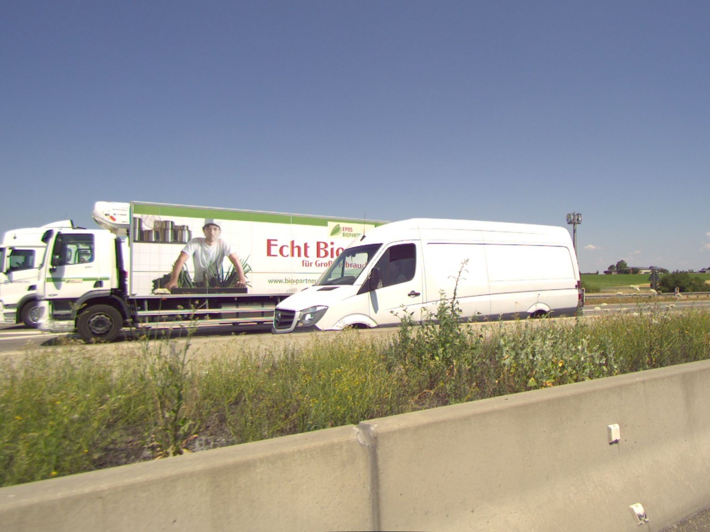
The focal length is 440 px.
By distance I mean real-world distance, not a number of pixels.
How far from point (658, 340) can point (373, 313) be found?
4.03 metres

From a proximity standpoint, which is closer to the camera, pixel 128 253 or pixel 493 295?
pixel 493 295

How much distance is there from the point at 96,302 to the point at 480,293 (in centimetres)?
986

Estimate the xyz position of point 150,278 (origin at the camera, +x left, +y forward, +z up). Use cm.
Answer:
(579, 1282, -35)

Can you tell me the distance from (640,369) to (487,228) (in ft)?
19.3

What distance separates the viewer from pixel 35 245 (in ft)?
55.8

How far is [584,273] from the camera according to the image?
9875 millimetres

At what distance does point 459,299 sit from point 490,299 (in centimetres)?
75

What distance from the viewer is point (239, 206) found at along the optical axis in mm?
13426

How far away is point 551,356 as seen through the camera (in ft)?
9.63

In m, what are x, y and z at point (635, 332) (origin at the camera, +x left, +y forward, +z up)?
(-3.33, 4.99, -0.76)

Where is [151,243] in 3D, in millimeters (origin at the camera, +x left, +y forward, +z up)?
(5732, 12764, 603)

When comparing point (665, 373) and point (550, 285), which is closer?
point (665, 373)

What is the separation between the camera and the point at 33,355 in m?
9.15

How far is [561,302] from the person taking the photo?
9362mm

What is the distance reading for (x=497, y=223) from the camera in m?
8.83

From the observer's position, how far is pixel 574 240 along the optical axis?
9.89 metres

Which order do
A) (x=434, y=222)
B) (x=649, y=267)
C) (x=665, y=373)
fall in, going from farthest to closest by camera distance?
(x=649, y=267) > (x=434, y=222) > (x=665, y=373)

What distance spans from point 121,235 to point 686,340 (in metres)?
12.6

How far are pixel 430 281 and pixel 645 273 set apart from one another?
137 feet

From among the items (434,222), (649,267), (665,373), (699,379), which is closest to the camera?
(665,373)

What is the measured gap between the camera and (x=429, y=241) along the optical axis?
793 cm

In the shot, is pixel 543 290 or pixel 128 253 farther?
pixel 128 253
